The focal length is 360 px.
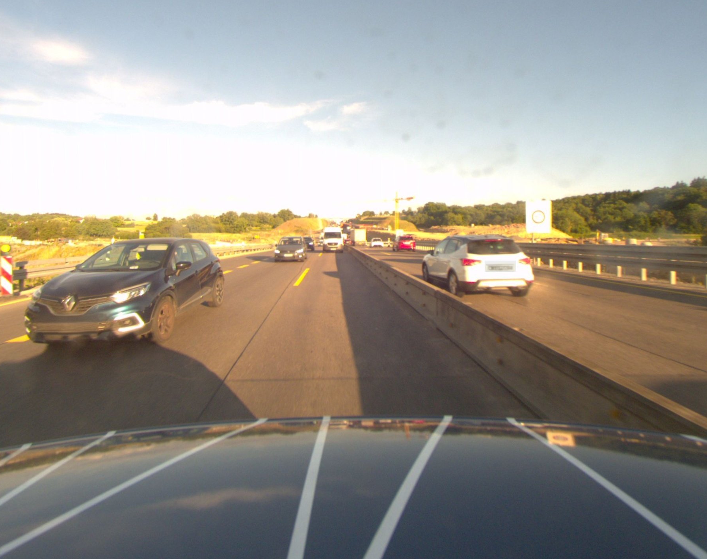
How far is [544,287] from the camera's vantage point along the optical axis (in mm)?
6901

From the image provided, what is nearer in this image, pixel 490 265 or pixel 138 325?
pixel 138 325

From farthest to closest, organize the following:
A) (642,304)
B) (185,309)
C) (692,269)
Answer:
(692,269), (642,304), (185,309)

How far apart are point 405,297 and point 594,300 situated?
4927 millimetres

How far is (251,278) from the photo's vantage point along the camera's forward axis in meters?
14.1

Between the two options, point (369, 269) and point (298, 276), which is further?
point (369, 269)

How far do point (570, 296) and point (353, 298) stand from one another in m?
5.07

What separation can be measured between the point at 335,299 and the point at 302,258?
40.5ft

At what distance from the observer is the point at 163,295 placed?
525cm

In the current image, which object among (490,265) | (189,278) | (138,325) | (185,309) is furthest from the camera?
(490,265)

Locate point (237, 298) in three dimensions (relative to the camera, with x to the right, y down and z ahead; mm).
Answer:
(-3169, 497, 9567)

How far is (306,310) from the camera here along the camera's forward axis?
26.9 feet

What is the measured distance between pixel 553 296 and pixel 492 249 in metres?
1.32

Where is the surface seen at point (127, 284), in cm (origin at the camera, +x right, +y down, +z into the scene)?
(-333, 7, 507)

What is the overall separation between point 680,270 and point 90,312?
550 inches

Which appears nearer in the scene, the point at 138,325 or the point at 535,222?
the point at 138,325

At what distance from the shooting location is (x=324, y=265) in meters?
20.0

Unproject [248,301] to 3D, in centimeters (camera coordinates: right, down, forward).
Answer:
(-274, 56, 920)

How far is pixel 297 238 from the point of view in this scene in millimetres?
22720

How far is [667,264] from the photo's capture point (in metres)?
11.1

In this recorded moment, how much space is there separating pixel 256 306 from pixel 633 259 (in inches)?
478

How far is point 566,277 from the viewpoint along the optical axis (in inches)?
272

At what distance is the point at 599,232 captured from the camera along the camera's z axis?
73.1m
